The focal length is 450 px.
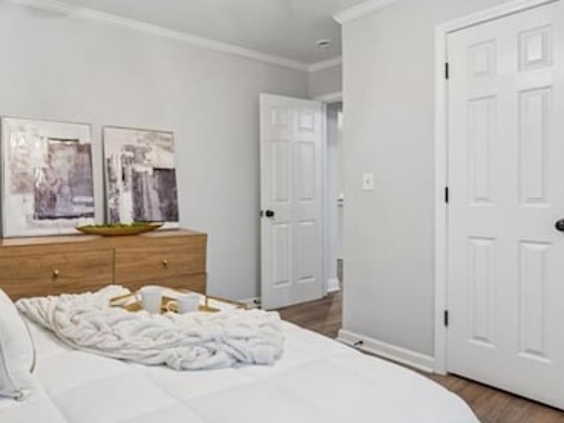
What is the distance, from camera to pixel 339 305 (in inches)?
175

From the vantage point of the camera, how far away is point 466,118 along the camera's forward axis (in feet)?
9.19

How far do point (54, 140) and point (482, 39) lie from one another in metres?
2.70

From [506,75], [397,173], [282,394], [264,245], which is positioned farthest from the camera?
[264,245]

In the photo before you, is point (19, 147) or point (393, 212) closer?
point (19, 147)

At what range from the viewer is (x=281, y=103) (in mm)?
4231

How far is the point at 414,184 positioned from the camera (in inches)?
119

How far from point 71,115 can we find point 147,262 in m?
1.18

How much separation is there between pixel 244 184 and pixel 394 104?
154cm

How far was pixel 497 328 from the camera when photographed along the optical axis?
8.94ft

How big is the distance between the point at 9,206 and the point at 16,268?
540 mm

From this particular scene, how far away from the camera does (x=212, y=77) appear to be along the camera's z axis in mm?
3826

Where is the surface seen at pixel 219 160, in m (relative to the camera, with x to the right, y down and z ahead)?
(-0.57, -0.46, 3.91)

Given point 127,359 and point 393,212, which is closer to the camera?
point 127,359

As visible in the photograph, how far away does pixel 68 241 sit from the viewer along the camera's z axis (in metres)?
2.52

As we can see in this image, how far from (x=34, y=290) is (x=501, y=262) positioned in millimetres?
2622

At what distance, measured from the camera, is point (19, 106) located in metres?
2.69

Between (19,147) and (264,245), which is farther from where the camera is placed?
(264,245)

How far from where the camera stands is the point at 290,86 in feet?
14.9

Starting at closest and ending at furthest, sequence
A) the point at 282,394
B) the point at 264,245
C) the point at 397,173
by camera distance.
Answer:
the point at 282,394, the point at 397,173, the point at 264,245

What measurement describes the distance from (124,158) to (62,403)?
250 centimetres

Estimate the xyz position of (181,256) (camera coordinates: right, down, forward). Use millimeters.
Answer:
(-719, 318, 3071)

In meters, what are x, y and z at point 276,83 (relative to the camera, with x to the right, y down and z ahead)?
(-0.08, -1.25, 4.39)
